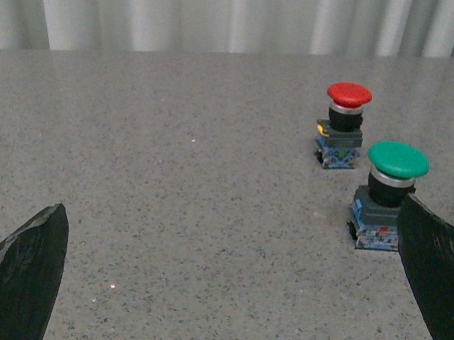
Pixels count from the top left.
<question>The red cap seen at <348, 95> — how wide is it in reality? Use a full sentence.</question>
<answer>The width across the red cap seen at <348, 95> works out to 36 millimeters.</answer>
